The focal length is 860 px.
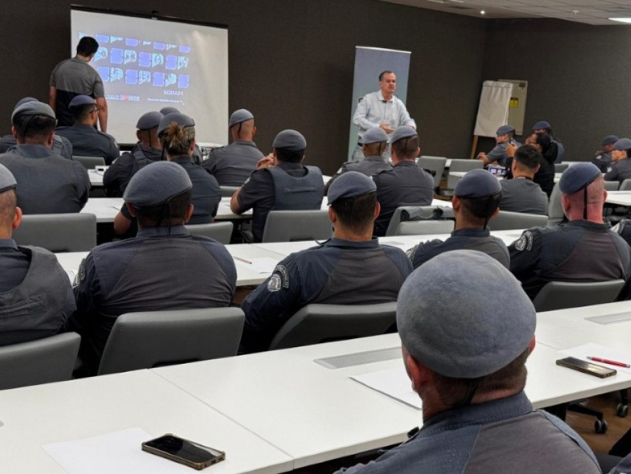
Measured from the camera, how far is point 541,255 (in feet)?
13.6

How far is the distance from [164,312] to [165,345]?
11cm

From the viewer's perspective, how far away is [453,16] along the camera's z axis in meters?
16.1

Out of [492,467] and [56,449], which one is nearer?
[492,467]

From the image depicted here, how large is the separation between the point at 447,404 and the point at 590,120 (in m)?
14.6

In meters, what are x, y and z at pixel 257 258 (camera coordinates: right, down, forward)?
(-0.28, 0.11, 4.24)

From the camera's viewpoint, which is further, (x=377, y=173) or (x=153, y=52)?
(x=153, y=52)

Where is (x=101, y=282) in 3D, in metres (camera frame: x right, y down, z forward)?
(-0.72, 0.15, 3.00)

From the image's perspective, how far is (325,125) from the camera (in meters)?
14.9

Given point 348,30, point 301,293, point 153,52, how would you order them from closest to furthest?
point 301,293 → point 153,52 → point 348,30

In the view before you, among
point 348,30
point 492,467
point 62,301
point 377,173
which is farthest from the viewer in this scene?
point 348,30

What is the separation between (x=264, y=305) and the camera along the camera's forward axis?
3.24 meters

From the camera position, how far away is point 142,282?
2996mm

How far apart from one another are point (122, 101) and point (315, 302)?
9650mm

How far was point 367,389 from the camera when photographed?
248cm

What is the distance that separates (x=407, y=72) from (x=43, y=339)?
13483 millimetres

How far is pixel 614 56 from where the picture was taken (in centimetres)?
1452

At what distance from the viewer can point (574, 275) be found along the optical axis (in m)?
4.11

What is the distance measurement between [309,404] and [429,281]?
3.51 ft

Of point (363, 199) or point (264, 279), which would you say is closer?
point (363, 199)

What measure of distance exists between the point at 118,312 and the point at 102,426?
0.92 metres

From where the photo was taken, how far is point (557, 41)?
1538 centimetres

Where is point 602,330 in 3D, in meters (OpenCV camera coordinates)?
(1.16, 0.38, 3.37)
